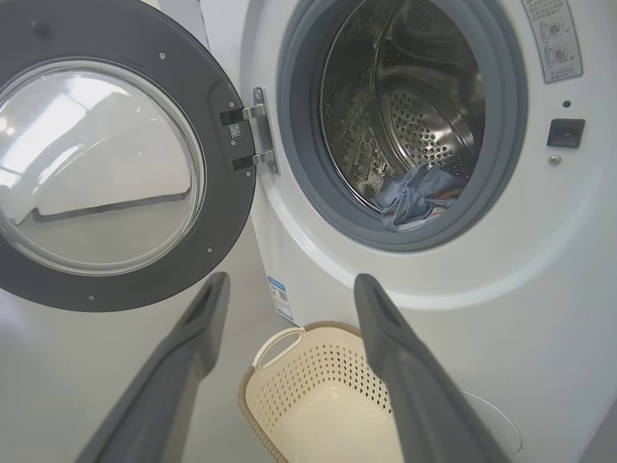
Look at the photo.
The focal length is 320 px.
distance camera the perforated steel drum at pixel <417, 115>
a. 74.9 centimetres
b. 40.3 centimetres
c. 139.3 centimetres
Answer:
a. 74.9 centimetres
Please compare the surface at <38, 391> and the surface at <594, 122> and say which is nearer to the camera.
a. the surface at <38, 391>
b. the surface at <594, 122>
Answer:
b. the surface at <594, 122>
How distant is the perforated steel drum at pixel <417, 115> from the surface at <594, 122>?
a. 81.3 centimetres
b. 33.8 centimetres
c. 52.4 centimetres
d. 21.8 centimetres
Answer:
c. 52.4 centimetres
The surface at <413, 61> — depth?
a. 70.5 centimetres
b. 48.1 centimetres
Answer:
a. 70.5 centimetres
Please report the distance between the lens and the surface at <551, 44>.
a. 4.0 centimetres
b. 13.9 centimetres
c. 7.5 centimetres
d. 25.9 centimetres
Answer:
d. 25.9 centimetres
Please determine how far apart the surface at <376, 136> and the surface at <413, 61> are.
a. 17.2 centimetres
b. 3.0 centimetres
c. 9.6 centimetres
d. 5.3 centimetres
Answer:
a. 17.2 centimetres
